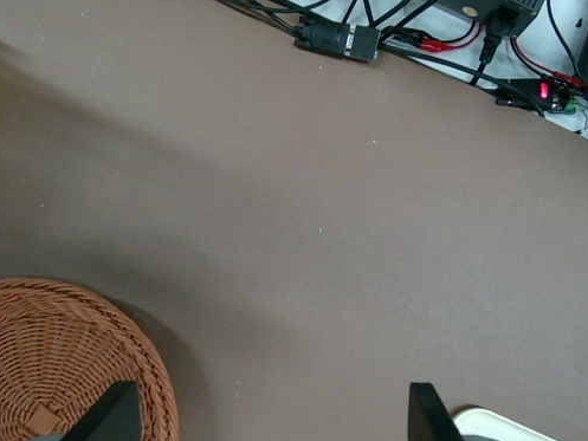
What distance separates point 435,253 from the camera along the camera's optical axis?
0.487m

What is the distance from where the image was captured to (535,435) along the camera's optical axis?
0.460 m

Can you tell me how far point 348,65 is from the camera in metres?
0.513

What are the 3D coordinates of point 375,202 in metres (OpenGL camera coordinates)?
(0.089, 0.019, -0.495)

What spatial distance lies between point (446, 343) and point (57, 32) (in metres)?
0.546

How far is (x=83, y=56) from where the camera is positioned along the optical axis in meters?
0.523

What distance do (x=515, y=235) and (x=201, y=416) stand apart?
38.7 centimetres

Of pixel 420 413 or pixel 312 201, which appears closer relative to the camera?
pixel 420 413

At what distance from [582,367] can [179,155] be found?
19.30 inches

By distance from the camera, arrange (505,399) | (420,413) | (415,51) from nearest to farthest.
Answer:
(420,413)
(505,399)
(415,51)

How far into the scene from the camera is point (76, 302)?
43.5 centimetres

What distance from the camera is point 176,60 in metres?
0.520

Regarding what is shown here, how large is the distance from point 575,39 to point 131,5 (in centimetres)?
49.6

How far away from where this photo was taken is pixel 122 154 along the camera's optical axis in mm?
510

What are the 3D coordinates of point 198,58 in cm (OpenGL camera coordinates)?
(-10.5, 17.9, -51.9)

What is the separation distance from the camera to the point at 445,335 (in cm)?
47.7

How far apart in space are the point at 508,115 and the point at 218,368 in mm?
418

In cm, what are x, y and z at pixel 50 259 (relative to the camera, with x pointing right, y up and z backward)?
(-26.1, -4.2, -49.9)

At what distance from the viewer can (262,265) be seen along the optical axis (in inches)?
19.34

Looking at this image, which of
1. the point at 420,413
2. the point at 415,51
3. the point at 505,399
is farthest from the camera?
the point at 415,51

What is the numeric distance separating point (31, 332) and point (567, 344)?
563 mm

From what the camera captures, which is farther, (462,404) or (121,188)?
(121,188)
